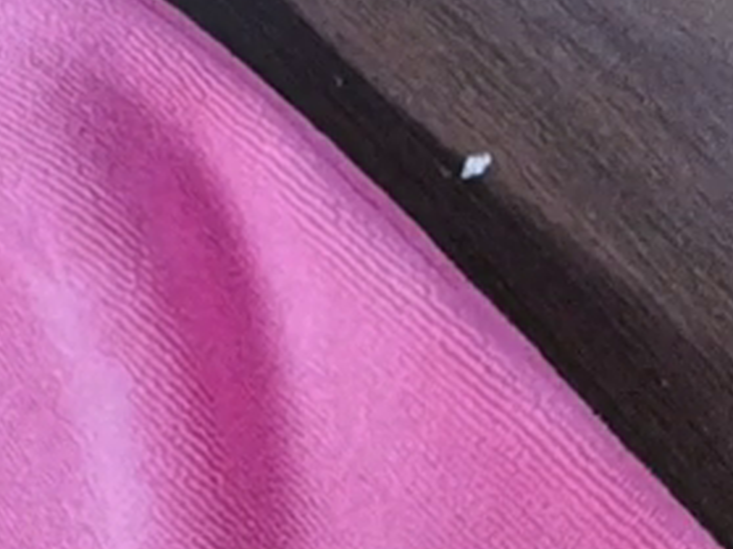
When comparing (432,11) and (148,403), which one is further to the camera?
(432,11)

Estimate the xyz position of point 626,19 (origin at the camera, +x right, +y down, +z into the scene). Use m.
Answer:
(0.042, -0.040, 0.134)

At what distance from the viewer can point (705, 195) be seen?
12.6cm

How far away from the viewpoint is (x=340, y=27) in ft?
0.479

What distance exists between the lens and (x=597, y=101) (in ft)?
0.435

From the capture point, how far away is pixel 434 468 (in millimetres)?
106

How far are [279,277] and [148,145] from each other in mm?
27

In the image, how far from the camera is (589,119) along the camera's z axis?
0.132 metres

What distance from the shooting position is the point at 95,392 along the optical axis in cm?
12.3

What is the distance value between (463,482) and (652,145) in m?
0.059

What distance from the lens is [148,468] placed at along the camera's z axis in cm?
11.6

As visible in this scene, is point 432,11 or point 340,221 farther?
point 432,11

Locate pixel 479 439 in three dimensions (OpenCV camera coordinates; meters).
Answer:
(0.014, 0.019, 0.104)

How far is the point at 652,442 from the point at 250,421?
5.7 centimetres

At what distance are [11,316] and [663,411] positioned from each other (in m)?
0.101

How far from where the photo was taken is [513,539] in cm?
10.1

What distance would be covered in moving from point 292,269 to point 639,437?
54mm

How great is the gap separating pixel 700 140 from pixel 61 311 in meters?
0.098

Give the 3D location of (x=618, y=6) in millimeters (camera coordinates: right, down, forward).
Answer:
(41, -43, 135)

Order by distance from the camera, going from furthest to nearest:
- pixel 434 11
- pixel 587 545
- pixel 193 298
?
pixel 434 11 > pixel 193 298 > pixel 587 545

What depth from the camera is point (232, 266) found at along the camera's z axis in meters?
0.123

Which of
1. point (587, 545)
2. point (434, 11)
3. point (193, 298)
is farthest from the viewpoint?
point (434, 11)
